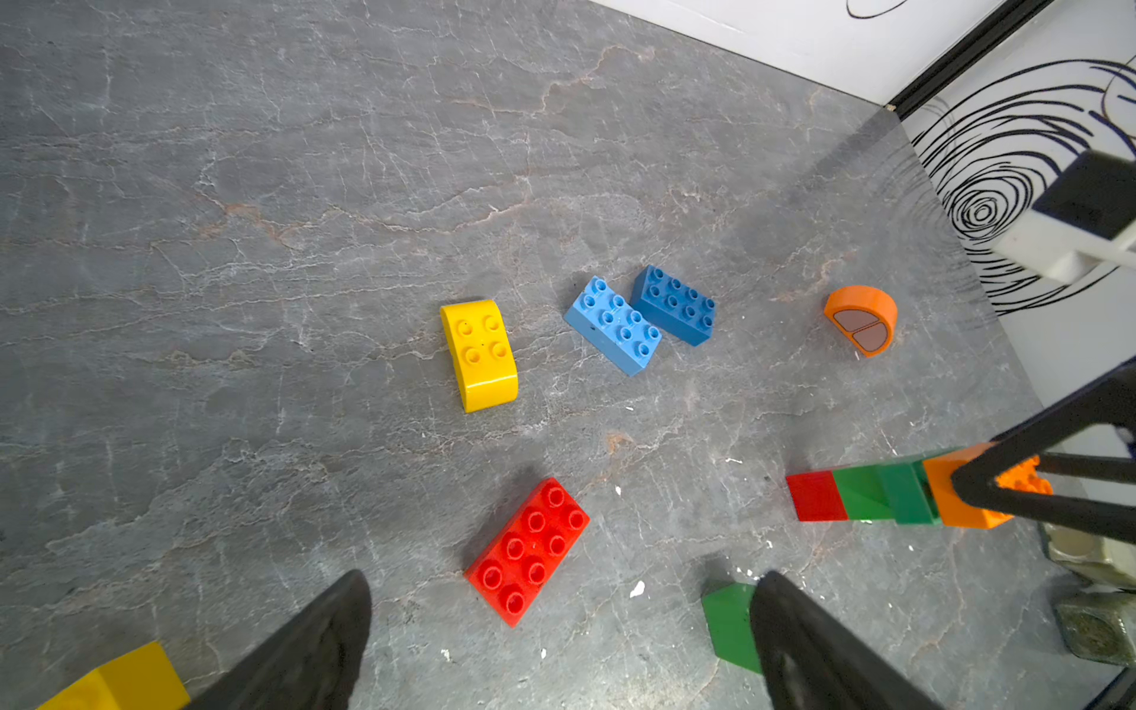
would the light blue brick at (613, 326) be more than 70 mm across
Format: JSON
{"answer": false}

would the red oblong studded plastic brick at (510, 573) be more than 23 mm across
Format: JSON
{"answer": true}

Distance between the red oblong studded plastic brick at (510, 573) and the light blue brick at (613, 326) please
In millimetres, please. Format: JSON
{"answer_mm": 153}

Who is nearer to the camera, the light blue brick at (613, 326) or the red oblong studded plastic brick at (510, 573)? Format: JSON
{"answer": "red oblong studded plastic brick"}

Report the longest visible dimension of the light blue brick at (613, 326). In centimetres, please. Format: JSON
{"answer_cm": 6.4}

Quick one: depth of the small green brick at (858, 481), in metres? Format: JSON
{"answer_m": 0.258}

